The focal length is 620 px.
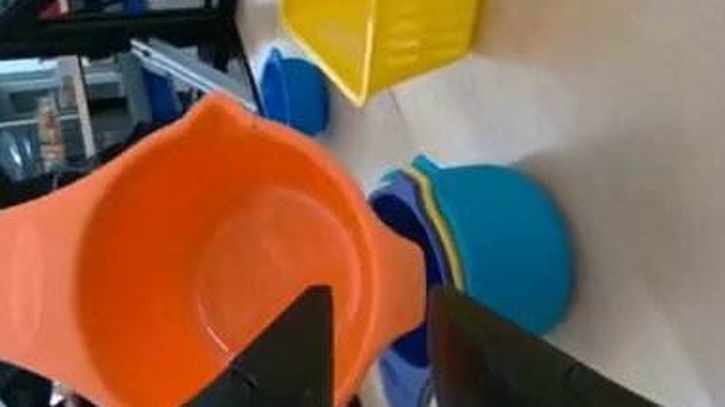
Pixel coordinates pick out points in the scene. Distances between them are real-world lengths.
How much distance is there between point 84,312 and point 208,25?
0.56 meters

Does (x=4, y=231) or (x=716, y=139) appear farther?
(x=716, y=139)

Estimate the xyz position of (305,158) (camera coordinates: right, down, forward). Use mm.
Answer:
(-13, -10, 137)

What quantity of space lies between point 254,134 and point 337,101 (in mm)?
304

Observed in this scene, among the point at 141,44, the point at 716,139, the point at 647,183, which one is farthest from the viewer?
the point at 141,44

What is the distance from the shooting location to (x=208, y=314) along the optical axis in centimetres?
16.0

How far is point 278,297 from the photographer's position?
0.15 m

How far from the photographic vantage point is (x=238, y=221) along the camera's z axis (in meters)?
0.16

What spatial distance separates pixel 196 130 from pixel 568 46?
0.488 ft

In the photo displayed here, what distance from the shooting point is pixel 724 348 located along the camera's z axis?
18.9 centimetres

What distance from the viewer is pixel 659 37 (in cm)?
19.3

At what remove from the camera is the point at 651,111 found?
20.0cm

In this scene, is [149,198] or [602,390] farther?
[149,198]

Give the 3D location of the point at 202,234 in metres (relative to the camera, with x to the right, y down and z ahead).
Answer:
(-0.042, 0.008, 0.159)

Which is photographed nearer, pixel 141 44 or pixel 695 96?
pixel 695 96

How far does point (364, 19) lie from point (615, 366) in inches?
8.11

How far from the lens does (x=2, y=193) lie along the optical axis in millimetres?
216

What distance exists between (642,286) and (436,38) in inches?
4.95

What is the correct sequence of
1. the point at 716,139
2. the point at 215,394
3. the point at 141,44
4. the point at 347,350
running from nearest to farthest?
1. the point at 215,394
2. the point at 347,350
3. the point at 716,139
4. the point at 141,44

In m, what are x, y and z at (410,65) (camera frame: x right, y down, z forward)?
(0.020, -0.058, 0.260)

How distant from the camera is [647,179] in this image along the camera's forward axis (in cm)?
20.6

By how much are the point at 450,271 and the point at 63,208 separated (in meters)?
0.13

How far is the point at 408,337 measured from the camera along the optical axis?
0.880 feet
